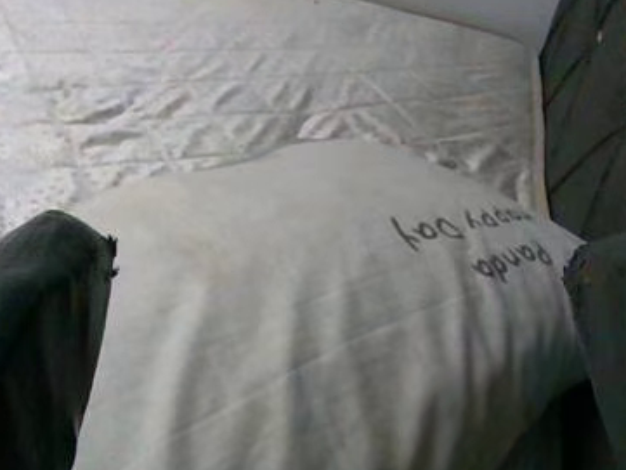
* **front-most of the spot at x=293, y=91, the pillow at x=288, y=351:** The pillow at x=288, y=351
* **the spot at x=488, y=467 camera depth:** 43.0 cm
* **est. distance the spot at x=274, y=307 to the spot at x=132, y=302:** 7.4 cm
